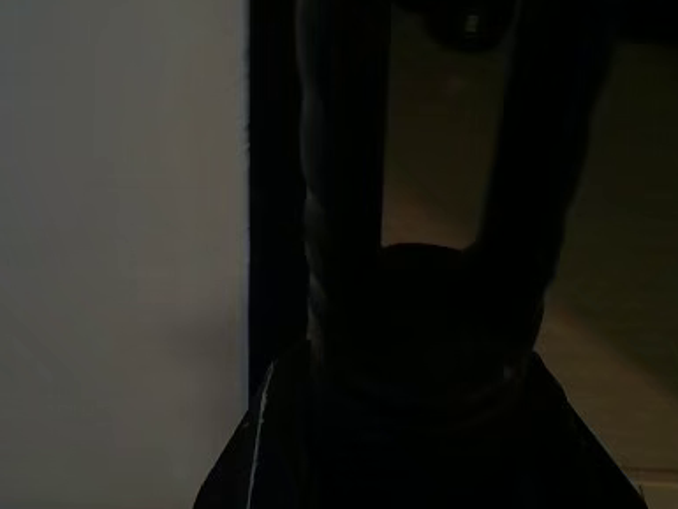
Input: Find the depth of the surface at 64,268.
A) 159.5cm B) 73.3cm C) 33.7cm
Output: C) 33.7cm
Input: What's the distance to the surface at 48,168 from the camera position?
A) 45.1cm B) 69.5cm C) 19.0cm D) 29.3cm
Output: D) 29.3cm
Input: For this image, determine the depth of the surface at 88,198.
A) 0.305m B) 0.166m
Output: A) 0.305m
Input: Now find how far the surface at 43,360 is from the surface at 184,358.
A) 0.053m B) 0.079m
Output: B) 0.079m
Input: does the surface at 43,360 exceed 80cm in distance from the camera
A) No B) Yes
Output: A) No
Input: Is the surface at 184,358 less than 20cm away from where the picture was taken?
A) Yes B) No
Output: B) No
